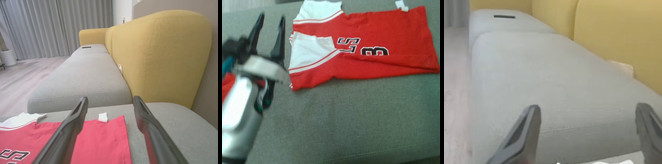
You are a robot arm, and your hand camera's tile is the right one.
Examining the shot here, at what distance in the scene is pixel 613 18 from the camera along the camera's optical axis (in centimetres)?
112.9

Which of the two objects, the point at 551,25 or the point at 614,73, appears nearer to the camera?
the point at 614,73

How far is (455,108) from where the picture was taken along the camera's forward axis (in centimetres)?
132.5

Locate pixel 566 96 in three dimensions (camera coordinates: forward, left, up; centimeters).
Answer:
(66.6, -3.7, -3.9)

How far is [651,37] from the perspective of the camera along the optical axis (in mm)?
871

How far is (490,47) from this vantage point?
1.136 m

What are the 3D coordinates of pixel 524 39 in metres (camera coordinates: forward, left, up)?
(1.278, 0.139, 0.211)

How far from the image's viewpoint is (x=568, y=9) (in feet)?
5.395

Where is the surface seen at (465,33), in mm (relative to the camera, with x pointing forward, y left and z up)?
(3137, 1037, 583)

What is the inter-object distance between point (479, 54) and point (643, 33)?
696mm

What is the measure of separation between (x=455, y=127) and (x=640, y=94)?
83.6cm

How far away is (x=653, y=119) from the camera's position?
91 mm

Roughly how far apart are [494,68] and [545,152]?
43.5cm

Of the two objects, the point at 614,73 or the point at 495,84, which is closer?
the point at 495,84

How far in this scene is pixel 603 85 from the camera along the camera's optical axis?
2.464ft

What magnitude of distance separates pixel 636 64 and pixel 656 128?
0.929m

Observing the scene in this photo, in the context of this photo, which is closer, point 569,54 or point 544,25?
point 569,54

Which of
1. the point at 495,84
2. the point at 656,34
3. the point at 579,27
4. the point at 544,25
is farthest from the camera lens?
the point at 544,25

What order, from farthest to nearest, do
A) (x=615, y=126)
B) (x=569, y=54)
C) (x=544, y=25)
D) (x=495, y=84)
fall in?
(x=544, y=25), (x=569, y=54), (x=495, y=84), (x=615, y=126)

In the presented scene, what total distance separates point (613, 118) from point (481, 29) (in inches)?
48.39

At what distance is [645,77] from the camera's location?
0.903 meters

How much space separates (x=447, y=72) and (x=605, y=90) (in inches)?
55.53

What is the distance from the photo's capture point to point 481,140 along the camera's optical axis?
59.5 centimetres
